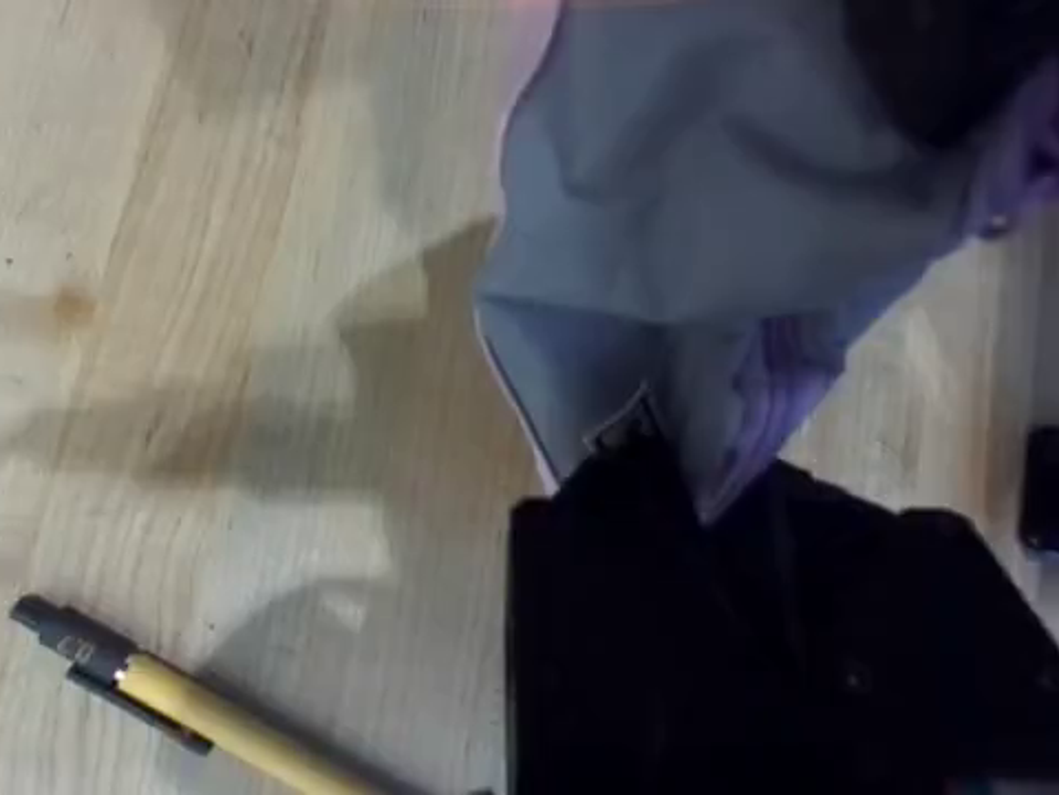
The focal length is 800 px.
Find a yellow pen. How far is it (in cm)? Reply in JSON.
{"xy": [212, 718], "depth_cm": 21.8}
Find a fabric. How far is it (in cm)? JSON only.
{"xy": [742, 244], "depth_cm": 14.2}
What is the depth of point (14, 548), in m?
0.22
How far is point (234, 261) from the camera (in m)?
0.24
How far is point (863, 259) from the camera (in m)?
0.13
